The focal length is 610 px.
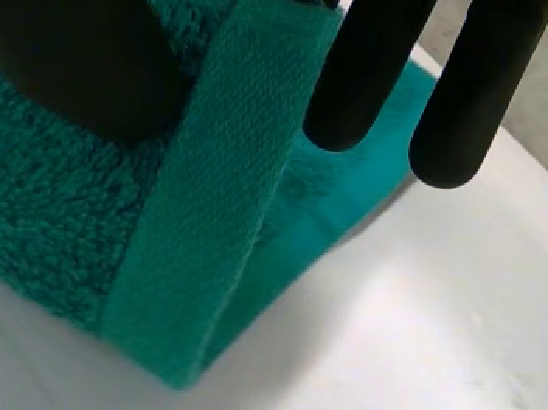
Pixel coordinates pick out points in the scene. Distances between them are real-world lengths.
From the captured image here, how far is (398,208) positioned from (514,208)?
159mm

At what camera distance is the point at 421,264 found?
10.42 inches

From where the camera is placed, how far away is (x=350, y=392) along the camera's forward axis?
0.595ft

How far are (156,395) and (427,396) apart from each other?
100 mm

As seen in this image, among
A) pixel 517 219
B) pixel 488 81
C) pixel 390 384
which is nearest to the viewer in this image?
pixel 488 81

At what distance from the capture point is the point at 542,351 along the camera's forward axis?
27.6 centimetres

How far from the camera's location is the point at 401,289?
0.239m

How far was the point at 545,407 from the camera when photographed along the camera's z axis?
24.3cm

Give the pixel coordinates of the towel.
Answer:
(47, 174)

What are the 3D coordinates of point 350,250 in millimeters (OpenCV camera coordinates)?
(29, 17, 237)

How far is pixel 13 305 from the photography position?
132mm

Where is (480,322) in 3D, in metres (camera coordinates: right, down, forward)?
(0.086, 0.049, 0.260)

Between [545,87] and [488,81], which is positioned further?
[545,87]

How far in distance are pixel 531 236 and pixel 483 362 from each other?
18.1 cm

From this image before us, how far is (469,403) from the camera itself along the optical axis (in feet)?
0.703

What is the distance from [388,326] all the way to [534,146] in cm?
44.1

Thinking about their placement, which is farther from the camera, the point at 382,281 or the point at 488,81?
the point at 382,281

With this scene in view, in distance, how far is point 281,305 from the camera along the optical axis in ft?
0.623
